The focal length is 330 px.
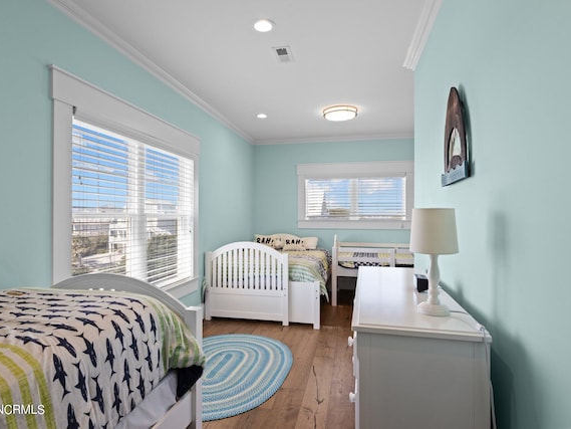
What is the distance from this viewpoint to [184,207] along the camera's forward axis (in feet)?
10.8

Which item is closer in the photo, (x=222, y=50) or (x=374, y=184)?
(x=222, y=50)

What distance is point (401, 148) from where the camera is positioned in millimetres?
4997

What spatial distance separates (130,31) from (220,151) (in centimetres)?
194

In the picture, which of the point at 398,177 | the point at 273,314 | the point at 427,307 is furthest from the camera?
the point at 398,177

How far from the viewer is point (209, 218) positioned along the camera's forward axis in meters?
3.74

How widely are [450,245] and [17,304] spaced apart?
64.5 inches

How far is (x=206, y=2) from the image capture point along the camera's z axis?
1.88 metres

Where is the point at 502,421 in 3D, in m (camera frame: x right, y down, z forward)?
(0.74, 0.71, 1.14)

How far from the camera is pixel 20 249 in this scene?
5.40ft

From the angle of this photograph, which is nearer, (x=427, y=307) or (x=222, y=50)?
(x=427, y=307)

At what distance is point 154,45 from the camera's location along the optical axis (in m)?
2.37

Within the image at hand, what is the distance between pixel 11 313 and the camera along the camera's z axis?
108 cm

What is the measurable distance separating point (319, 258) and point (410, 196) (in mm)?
1833

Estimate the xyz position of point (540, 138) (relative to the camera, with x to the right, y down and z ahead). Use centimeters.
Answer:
(68, -20, 89)

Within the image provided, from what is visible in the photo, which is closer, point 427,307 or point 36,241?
point 427,307

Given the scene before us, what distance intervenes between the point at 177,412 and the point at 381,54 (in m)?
2.66

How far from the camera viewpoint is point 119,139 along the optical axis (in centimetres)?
243

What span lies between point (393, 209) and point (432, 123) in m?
3.06

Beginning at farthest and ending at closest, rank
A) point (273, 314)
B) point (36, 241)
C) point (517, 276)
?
point (273, 314) > point (36, 241) > point (517, 276)

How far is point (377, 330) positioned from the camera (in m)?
1.12

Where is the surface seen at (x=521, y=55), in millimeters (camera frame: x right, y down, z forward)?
(699, -470, 989)

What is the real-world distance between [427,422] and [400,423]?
9 centimetres
